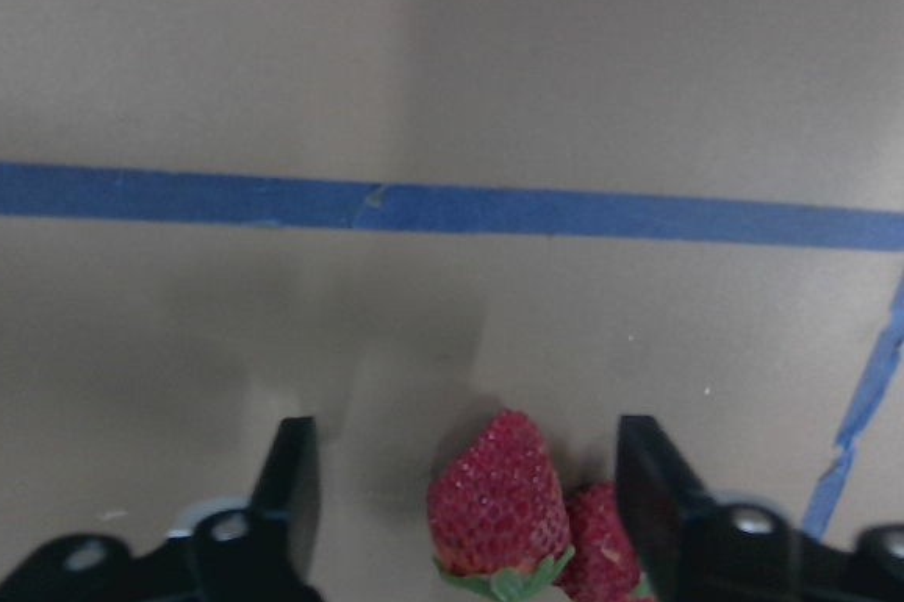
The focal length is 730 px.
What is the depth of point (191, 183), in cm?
13.4
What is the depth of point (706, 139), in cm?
15.3
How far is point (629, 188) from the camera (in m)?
0.154
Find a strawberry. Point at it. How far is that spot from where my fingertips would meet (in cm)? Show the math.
Where the fingertips would meet: at (468, 453), depth ≈ 15.9 cm
Strawberry: at (499, 524), depth ≈ 15.1 cm
Ahead = object depth - fingertip depth = 15.1 - 15.9 = -0.8 cm
Right of the fingertips ≈ 0.6 cm
Down from the fingertips ≈ 1.3 cm
Distance = √(ahead² + right² + down²) = √((-0.8)² + 0.6² + 1.3²) = 1.6 cm
